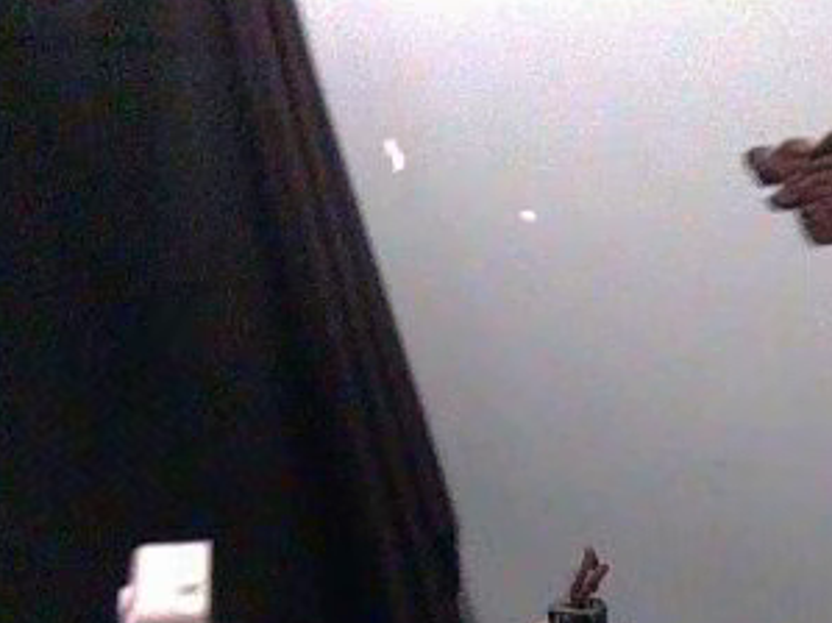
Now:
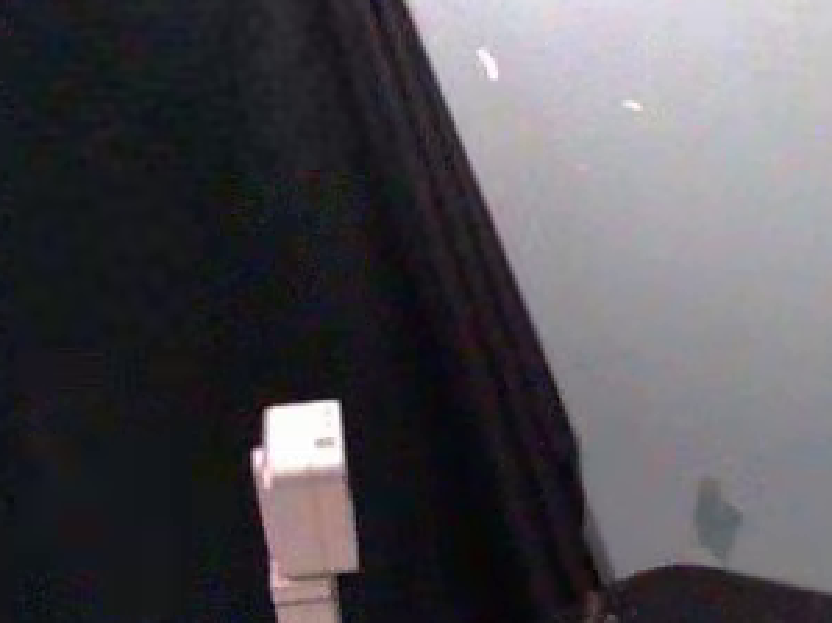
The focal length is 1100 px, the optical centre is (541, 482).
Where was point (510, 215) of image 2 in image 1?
[406, 298]
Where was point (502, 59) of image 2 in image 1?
[409, 153]
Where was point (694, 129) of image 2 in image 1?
[582, 247]
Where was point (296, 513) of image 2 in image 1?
out of view
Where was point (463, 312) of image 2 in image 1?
[353, 388]
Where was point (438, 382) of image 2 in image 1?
[324, 453]
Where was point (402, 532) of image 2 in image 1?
[277, 600]
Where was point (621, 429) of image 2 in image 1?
[500, 514]
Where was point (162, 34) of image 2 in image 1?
[72, 96]
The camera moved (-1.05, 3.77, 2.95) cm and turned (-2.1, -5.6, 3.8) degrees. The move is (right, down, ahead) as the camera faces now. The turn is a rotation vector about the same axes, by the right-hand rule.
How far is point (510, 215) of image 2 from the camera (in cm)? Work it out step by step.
Match in image 1: (406, 298)
Lens distortion: small
Without the rotation = (406, 298) rotated by (2.1, 5.6, -3.8) degrees = (500, 264)
Parallax in y = 264 - 215 = 49 px
Pixels from centre = 264 - 482 = -218 px
Depth = (focal length * move down - pixels from centre * move ahead) / parallax = (1100 * 3.77 - (-218) * 2.95) / 49 = (4147 - (-643.1)) / 49 = 4790.1 / 49 = 97.8 cm
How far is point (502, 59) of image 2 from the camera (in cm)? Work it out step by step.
Match in image 1: (409, 153)
Lens distortion: small
Without the rotation = (409, 153) rotated by (2.1, 5.6, -3.8) degrees = (493, 117)
Parallax in y = 117 - 59 = 58 px
Pixels from centre = 117 - 482 = -365 px
Depth = (focal length * move down - pixels from centre * move ahead) / parallax = (1100 * 3.77 - (-365) * 2.95) / 58 = (4147 - (-1076.75)) / 58 = 5223.75 / 58 = 90.1 cm
